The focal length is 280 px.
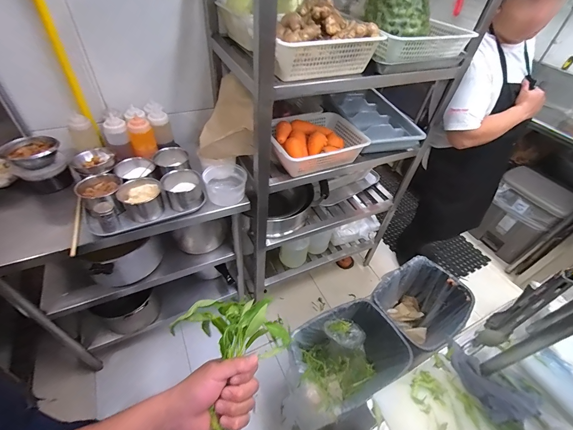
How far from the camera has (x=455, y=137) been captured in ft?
3.63

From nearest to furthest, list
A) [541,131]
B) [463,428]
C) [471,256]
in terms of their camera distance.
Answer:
[463,428]
[541,131]
[471,256]

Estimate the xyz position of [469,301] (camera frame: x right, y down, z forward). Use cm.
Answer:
(76.8, 36.0, 116.3)

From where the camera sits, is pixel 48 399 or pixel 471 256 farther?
pixel 471 256

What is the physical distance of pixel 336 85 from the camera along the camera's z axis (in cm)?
82.2

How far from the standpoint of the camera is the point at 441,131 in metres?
1.15

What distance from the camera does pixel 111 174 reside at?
34.90 inches

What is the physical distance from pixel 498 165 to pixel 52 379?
2.07m

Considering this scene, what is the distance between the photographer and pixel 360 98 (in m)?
1.32

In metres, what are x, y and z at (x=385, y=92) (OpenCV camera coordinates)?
(0.774, -0.952, 2.167)

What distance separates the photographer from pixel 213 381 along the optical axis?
1.215 feet

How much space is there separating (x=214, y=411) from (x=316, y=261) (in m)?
1.17

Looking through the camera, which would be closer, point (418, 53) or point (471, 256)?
point (418, 53)

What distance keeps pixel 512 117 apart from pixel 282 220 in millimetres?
957

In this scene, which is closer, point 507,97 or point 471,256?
point 507,97

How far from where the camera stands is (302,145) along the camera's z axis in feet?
3.23

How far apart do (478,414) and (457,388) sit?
0.168 feet

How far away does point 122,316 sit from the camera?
1081mm

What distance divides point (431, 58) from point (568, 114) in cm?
160.3

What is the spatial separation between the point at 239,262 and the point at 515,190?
5.568 ft

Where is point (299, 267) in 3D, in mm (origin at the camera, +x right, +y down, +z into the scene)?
(66, 275, 1456)

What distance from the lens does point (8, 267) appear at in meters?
0.71

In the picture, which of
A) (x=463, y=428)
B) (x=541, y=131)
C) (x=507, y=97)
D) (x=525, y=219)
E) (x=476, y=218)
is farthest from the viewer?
(x=525, y=219)
